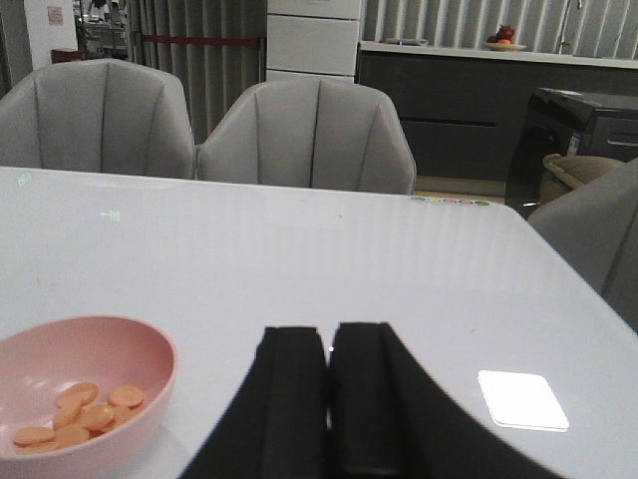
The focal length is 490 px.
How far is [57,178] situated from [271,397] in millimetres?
898

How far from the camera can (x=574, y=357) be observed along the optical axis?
1.519 ft

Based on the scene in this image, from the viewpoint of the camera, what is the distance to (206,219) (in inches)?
28.52

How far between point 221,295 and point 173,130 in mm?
663

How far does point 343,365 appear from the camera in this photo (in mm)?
100

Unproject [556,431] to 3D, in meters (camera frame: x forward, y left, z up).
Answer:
(0.373, -0.181, -0.153)

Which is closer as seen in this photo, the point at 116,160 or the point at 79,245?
the point at 79,245

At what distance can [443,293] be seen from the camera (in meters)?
0.56

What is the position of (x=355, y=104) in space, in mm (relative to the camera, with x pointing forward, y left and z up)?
(1125, -90, 283)

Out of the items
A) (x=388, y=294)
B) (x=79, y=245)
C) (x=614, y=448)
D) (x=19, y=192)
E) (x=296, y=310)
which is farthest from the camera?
(x=19, y=192)

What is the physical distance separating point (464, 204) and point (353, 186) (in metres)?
0.33

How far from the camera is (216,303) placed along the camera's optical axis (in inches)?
20.08

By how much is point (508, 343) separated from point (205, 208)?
1.585ft

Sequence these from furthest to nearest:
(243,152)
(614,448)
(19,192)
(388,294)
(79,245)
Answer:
(243,152)
(19,192)
(79,245)
(388,294)
(614,448)

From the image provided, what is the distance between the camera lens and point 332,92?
1.15 meters

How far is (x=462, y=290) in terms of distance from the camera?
56.8 centimetres

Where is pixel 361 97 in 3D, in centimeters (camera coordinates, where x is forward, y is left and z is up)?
(113.0, -10.4, 30.0)

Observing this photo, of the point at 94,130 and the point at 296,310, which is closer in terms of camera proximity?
the point at 296,310

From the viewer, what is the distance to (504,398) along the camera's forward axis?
40.3 cm

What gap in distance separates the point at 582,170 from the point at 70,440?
1571 mm

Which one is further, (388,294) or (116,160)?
(116,160)

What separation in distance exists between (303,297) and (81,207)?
0.41m

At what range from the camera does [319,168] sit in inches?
45.76
